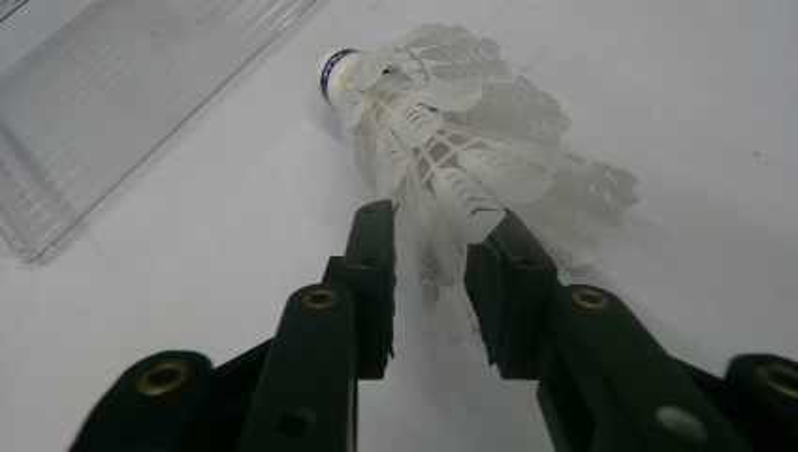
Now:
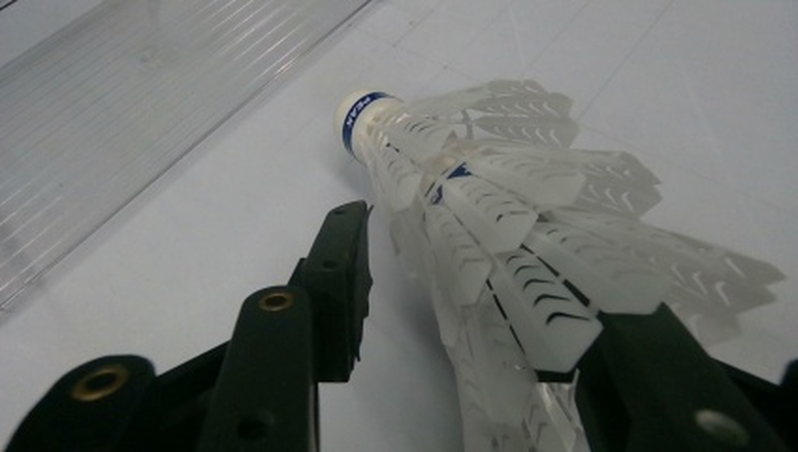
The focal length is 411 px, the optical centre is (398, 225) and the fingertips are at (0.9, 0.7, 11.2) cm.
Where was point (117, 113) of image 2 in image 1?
[135, 83]
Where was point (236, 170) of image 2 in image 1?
[237, 126]
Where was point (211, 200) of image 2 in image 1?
[217, 152]
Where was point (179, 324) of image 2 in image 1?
[194, 252]
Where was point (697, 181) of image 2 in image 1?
[627, 114]
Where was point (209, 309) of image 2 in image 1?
[217, 238]
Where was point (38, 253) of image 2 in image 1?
[78, 201]
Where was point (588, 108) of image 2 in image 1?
[539, 55]
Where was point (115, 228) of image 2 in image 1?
[139, 179]
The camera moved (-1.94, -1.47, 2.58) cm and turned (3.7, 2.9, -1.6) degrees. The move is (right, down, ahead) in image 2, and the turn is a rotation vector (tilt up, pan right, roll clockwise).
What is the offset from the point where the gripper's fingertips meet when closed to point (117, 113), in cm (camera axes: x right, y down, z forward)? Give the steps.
Same point in image 1: (135, 83)
Lens distortion: small, but the shift is too small to rely on once the turn is undone
Depth by eye ≈ 19.7 cm
Right of the camera = (x - centre x) · depth / focal length = (117 - 398) · 19.7 / 411 = -13.5 cm
Down from the camera = (y - centre y) · depth / focal length = (113 - 225) · 19.7 / 411 = -5.4 cm
Offset = (right, down, depth) - fingertips = (-13.5, -5.4, 19.7) - (0.9, 0.7, 11.2) = (-14.4, -6.1, 8.5) cm
Between the fingers? no
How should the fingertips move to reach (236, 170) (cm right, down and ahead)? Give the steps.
Same point in image 1: (237, 126)
Lens distortion: small
Corrected for the turn = (237, 126) rotated by (-3.7, -2.9, 1.6) degrees = (217, 147)
Shift in y = 147 - 170 = -23 px
Pixels from centre = 147 - 225 = -78 px
Depth = (focal length · move down - pixels from centre · move ahead) / shift = (411 · (-1.47) - (-78) · 2.58) / (-23) = (-604.17 - (-201.24)) / (-23) = -402.93 / (-23) = 17.5 cm
Right of the camera = (x - centre x) · depth / focal length = (236 - 398) · 17.5 / 411 = -6.9 cm
Down from the camera = (y - centre y) · depth / focal length = (170 - 225) · 17.5 / 411 = -2.3 cm
Offset = (right, down, depth) - fingertips = (-6.9, -2.3, 17.5) - (0.9, 0.7, 11.2) = (-7.8, -3.0, 6.3) cm
Between the fingers? no
